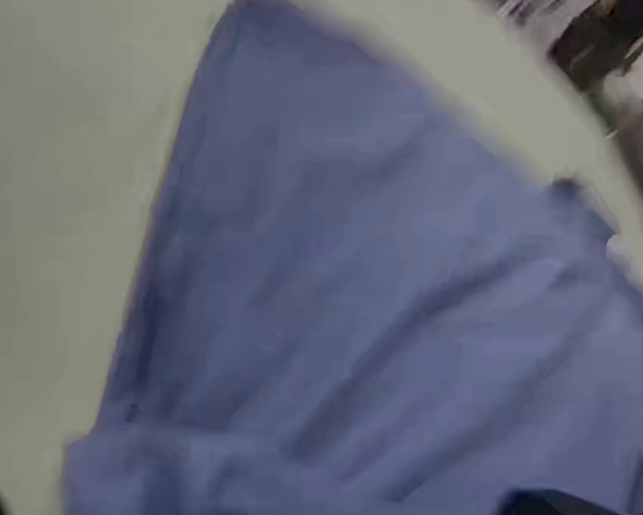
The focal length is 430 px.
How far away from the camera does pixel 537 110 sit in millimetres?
736

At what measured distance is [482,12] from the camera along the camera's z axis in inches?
38.57

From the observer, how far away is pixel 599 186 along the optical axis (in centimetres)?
80.3

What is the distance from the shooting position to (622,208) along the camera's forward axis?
0.892 metres

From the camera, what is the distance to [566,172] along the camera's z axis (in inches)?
25.65

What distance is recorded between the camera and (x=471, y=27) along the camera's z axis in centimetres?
75.9

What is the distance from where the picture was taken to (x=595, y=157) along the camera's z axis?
37.04 inches
